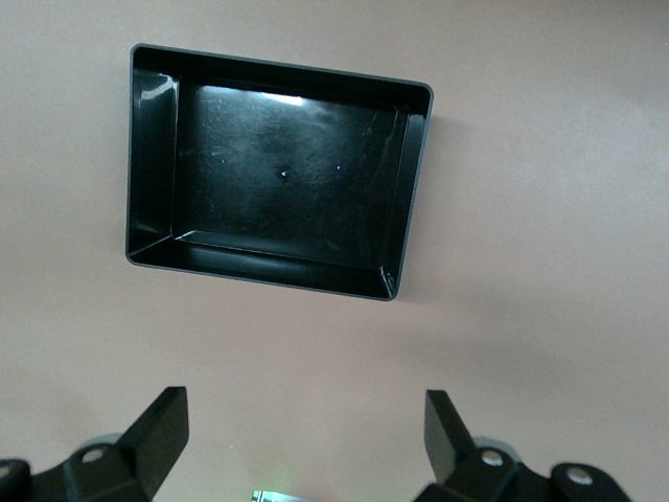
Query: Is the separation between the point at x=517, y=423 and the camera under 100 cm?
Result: Yep.
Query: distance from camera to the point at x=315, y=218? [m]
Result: Approximately 0.552 m.
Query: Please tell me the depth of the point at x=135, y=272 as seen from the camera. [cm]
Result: Looks like 57.8 cm.
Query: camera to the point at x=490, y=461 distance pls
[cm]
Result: 10.3 cm, roughly.
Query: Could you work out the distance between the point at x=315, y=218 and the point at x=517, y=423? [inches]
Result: Around 16.9 in.
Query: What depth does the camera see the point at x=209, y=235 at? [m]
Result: Approximately 0.563 m.
